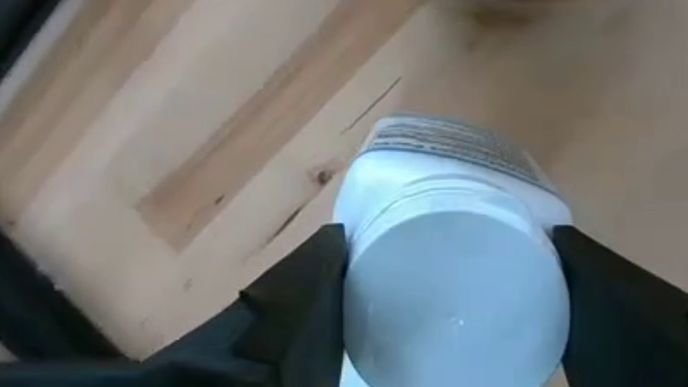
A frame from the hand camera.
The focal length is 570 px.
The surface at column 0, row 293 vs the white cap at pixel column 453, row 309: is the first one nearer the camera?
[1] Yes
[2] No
[2]
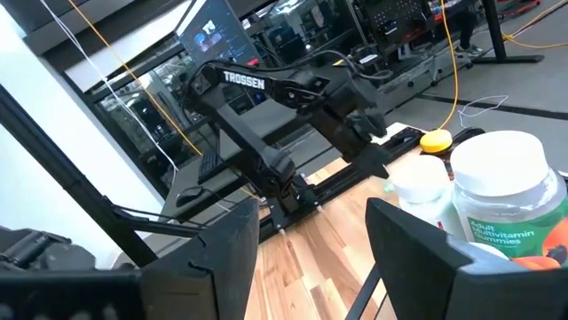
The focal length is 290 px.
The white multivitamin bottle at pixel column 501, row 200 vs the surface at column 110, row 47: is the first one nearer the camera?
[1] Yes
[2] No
[1]
